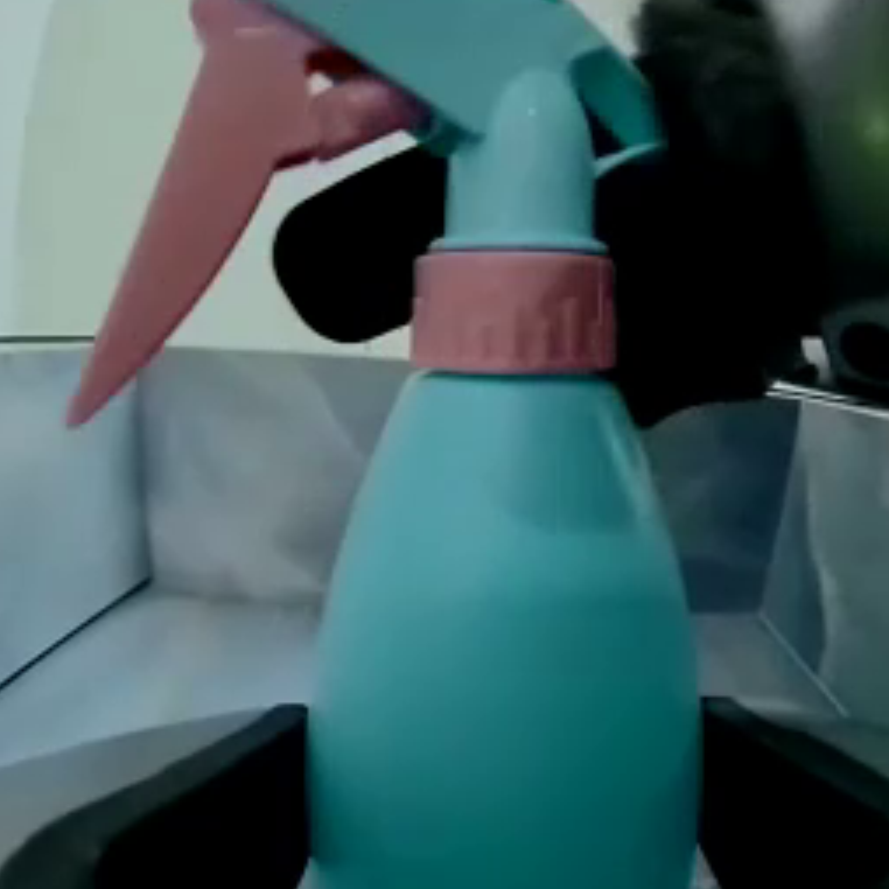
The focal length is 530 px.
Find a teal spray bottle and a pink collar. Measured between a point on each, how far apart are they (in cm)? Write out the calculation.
Teal spray bottle: pixel (505, 708), depth ≈ 6.0 cm
Pink collar: pixel (512, 313), depth ≈ 6.6 cm
Offset across the image ≈ 4.9 cm
Depth offset = 6.6 - 6.0 = 0.6 cm
Distance = sqrt(offset across the image^2 + depth offset^2) = sqrt(4.9^2 + 0.6^2) = 4.9 cm
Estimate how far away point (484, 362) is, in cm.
6.8
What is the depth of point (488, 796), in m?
0.059
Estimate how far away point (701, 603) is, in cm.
31.1
